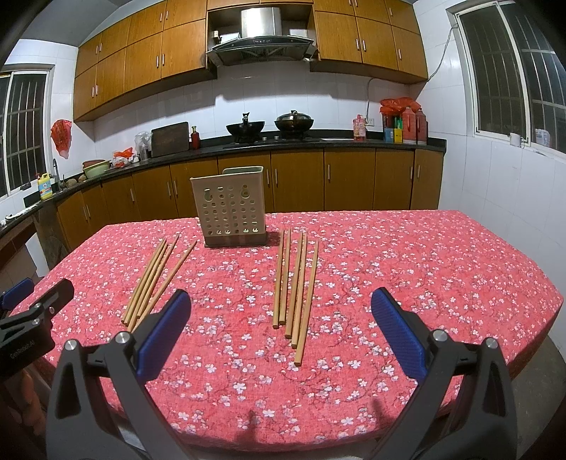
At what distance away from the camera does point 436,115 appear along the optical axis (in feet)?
4.771

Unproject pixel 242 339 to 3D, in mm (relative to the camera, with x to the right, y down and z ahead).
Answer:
(-45, 124, 224)

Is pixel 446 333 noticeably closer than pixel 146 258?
Yes

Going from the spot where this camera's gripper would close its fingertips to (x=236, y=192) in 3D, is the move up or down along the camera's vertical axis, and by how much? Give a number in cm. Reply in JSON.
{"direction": "up", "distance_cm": 10.5}

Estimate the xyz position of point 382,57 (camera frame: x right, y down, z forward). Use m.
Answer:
(0.888, -1.526, 1.304)

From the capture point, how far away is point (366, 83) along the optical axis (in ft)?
5.642

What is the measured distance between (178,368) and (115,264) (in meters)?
0.318

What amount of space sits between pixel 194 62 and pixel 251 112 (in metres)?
0.746

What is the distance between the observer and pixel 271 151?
1.454 m

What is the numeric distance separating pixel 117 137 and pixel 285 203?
6.761 feet

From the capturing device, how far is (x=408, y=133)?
1604 millimetres

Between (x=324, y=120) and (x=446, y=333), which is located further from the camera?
(x=324, y=120)

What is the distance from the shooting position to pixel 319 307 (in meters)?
0.266

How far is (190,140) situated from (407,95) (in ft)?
7.780

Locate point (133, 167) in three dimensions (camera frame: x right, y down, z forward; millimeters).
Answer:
(-1202, -511, 1402)

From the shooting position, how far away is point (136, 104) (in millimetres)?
1639

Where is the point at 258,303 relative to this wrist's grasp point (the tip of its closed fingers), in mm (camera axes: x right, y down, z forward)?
(-32, 60, 150)

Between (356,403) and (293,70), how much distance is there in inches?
89.29

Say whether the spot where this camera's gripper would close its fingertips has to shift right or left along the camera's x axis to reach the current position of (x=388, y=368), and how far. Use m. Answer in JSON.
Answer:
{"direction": "right", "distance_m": 0.109}

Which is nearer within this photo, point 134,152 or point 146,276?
point 146,276

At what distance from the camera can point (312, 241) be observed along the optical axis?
0.428m

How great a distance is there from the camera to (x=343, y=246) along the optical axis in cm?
40.5

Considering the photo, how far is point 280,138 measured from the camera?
1700mm

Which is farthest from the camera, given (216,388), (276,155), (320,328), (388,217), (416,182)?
(416,182)

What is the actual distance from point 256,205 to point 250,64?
1981 mm

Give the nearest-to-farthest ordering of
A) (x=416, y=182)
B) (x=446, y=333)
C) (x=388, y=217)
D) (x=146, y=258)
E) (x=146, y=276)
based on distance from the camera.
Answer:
(x=446, y=333), (x=146, y=276), (x=146, y=258), (x=388, y=217), (x=416, y=182)

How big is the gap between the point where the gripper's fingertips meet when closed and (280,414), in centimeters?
12.6
